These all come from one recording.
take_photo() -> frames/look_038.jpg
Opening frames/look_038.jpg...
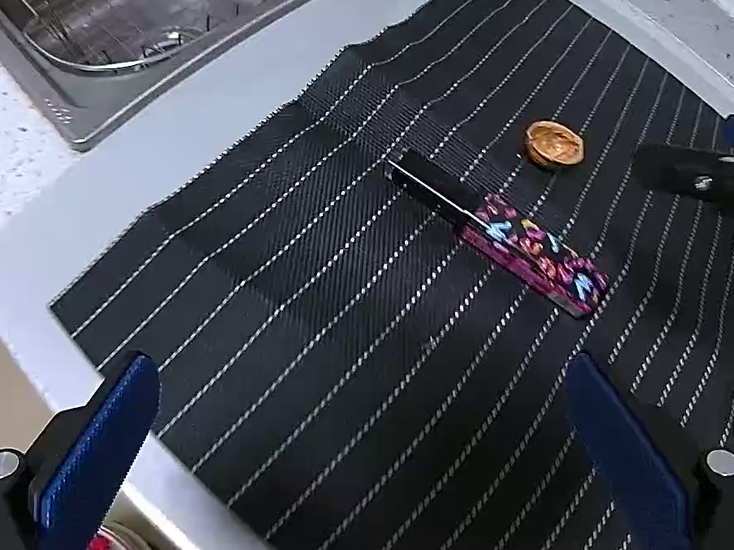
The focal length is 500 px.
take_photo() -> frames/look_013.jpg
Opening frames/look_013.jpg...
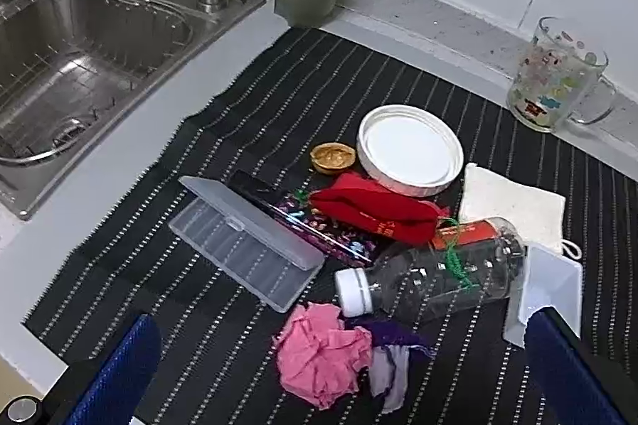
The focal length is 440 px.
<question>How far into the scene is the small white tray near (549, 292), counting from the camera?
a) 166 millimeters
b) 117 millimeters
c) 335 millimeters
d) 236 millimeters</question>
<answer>c)</answer>
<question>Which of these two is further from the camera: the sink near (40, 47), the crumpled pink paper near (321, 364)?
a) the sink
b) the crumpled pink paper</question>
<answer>a)</answer>
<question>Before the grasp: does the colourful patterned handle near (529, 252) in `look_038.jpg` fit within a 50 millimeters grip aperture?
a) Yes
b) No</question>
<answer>a)</answer>
